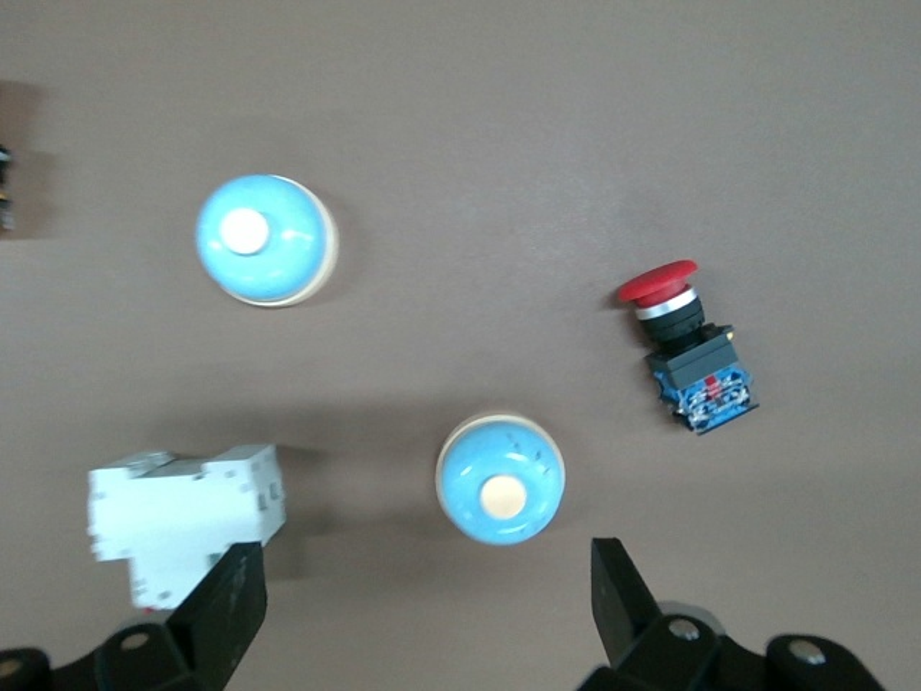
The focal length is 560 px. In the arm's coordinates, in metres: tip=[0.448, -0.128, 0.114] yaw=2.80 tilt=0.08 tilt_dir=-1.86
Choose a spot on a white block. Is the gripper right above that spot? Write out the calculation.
White block: at (167, 514)
Where the gripper would land: (440, 463)
Error right in the picture ~ -0.124 m
Error up in the picture ~ -0.019 m
Picture right, in the arm's axes = (cos(yaw), sin(yaw)) = (cos(2.80), sin(2.80)) = (-0.942, 0.335)
Picture up, in the arm's axes = (-sin(yaw), cos(yaw)) = (-0.335, -0.942)
Move = error right * picture right + error up * picture up = -0.124 * (-0.942, 0.335) + (-0.019) * (-0.335, -0.942) = (0.123, -0.024) m
Target = tip + move = (0.448, -0.128) + (0.123, -0.024) = (0.571, -0.152) m
Distance to move = sqrt(0.123**2 + (-0.024)**2) = 0.125 m
Lined up (within 0.02 m)? 0.125 >= 0.02, so no
